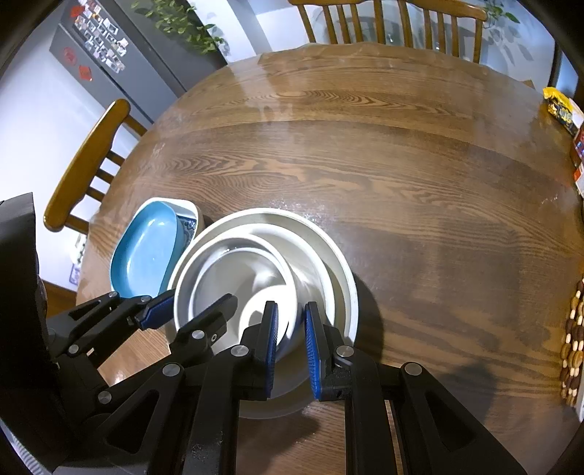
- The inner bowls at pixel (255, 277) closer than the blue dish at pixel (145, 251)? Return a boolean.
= True
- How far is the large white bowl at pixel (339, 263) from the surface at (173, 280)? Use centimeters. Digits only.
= 12.6
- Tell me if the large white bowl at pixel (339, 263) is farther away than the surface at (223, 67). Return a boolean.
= False
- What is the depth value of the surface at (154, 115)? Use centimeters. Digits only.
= 108.8
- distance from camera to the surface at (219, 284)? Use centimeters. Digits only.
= 15.3
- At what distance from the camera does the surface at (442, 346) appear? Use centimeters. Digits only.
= 13.5
